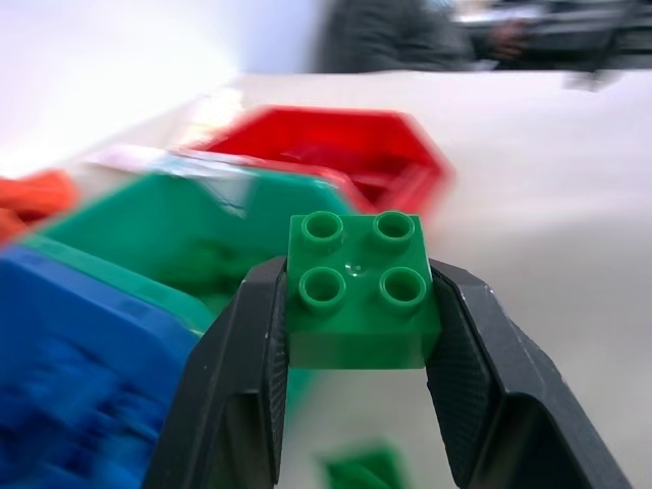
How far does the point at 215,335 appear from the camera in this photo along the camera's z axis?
0.07m

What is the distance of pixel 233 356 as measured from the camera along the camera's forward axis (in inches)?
2.40

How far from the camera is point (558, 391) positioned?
0.06 meters

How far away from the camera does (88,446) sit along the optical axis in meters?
0.19

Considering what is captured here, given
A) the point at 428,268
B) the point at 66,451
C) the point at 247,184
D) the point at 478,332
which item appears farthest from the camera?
the point at 247,184

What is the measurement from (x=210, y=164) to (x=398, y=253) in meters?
0.23

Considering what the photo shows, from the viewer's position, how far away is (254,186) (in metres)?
0.27

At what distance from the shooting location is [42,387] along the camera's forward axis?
0.21m

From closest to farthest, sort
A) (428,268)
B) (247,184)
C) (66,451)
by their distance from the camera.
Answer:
(428,268) → (66,451) → (247,184)

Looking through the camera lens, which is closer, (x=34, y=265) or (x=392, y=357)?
(x=392, y=357)

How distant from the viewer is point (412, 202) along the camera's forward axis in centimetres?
29.9

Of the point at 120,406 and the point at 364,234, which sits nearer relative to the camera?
the point at 364,234

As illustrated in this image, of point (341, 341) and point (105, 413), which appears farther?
point (105, 413)

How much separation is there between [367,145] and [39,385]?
0.30 m

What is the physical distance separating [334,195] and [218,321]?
0.18 meters

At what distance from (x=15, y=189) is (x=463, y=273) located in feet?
1.43

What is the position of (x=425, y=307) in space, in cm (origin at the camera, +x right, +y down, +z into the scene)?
(2.0, 1.2, 8.0)

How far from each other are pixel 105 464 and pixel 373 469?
4.74 inches

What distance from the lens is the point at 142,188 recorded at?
0.28 m

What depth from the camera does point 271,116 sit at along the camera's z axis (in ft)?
1.34

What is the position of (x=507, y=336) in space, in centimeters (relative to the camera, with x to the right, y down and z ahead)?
(2.9, 1.5, 6.4)

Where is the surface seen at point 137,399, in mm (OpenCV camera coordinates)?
(-94, 78, 201)

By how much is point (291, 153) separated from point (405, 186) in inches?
5.30
